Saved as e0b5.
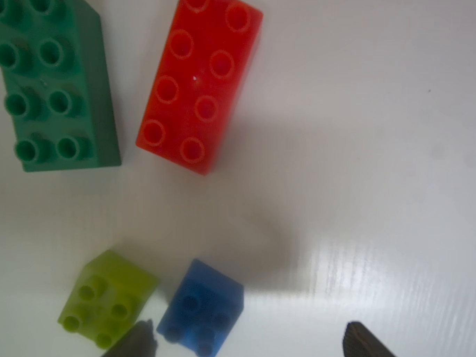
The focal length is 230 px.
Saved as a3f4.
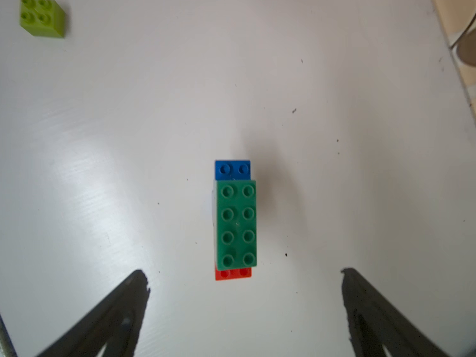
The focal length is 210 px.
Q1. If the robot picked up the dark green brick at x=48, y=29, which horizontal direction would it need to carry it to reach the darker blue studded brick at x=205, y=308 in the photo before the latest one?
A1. Right.

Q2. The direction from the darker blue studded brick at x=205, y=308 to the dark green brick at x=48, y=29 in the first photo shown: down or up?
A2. Up.

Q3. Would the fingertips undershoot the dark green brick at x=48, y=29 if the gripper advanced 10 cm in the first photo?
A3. No.

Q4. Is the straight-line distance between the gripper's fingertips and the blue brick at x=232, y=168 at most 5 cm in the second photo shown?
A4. No.

